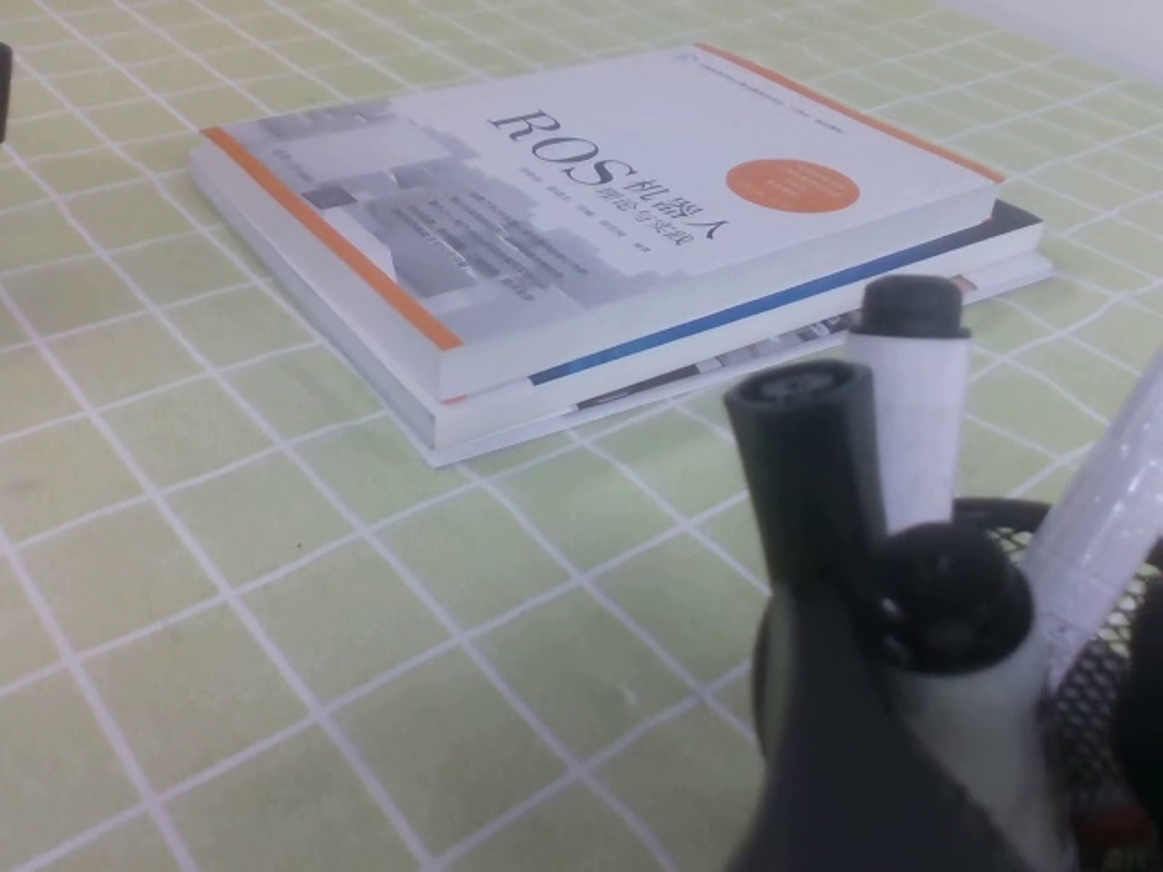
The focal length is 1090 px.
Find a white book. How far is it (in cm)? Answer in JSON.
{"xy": [498, 231], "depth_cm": 38.1}
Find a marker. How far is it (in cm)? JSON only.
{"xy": [1096, 536], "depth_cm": 16.1}
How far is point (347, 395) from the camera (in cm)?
36.0
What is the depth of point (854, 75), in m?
0.649
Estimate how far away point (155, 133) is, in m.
0.511
